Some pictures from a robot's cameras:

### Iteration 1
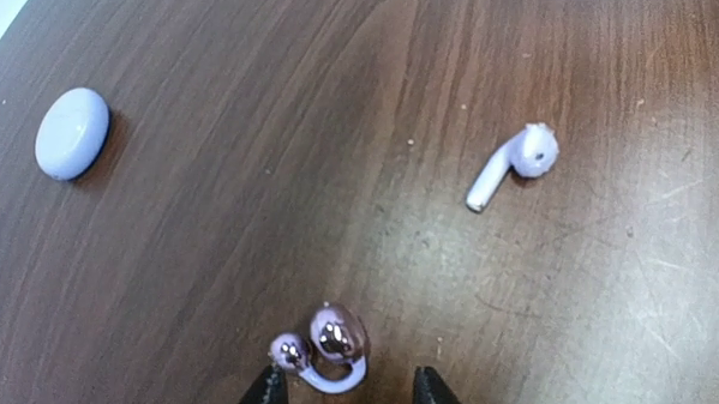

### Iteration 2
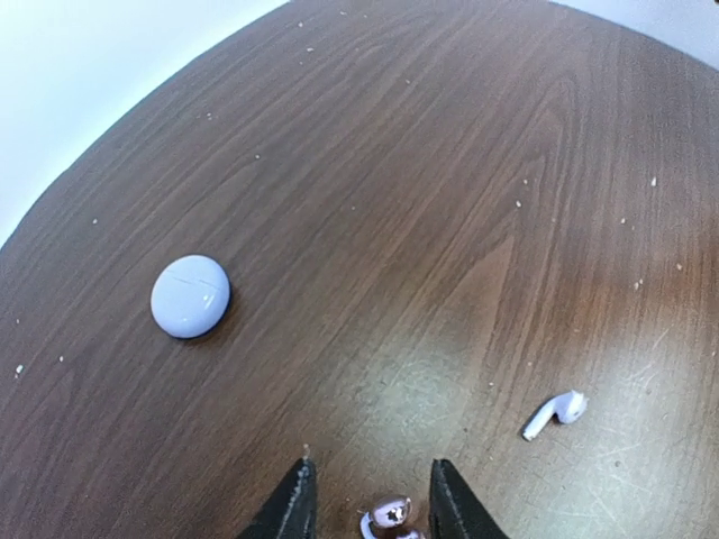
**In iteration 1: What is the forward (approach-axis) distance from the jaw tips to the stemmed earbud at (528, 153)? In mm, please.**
41 mm.

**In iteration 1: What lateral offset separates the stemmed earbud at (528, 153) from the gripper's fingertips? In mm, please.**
Right by 52 mm.

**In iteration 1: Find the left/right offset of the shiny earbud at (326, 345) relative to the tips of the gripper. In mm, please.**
Left by 7 mm.

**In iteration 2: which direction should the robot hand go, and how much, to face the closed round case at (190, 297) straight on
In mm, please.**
Left by 100 mm and up by 0 mm.

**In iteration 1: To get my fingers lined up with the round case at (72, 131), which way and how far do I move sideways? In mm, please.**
Left by 134 mm.

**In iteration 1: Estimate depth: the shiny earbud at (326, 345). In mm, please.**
106 mm.

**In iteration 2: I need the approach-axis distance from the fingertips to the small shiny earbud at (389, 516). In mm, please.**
27 mm.

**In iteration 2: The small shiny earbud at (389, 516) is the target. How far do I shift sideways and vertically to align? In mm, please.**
Right by 7 mm and down by 69 mm.

